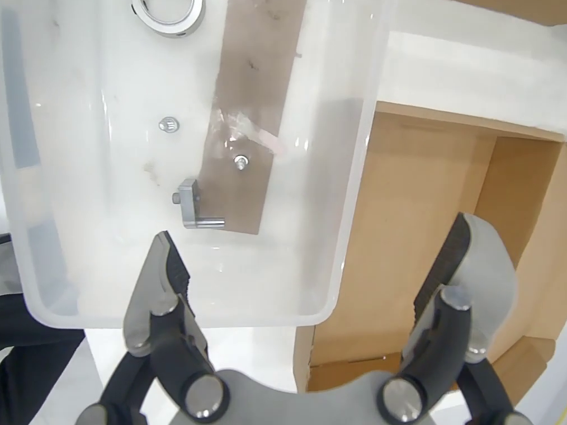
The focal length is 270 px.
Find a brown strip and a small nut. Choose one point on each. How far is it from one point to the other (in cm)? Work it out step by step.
Brown strip: pixel (257, 74), depth ≈ 21.8 cm
Small nut: pixel (169, 125), depth ≈ 21.6 cm
Offset across the image ≈ 8.4 cm
Depth offset = 21.8 - 21.6 = 0.2 cm
Distance = √(offset across the image² + depth offset²) = √(8.4² + 0.2²) = 8.4 cm
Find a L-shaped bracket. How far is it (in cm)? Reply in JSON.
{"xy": [192, 206], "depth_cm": 23.6}
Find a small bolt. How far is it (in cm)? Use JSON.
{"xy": [241, 160], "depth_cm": 24.0}
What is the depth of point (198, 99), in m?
0.215
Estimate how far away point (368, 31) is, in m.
0.164
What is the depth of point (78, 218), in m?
0.223
